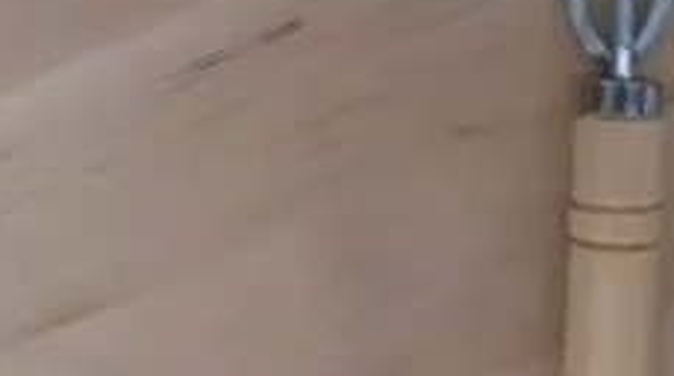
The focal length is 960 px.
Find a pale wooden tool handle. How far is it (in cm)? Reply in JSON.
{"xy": [619, 145], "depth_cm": 17.4}
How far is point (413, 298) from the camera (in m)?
0.200
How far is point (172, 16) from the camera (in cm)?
17.8
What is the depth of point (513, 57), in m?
0.183
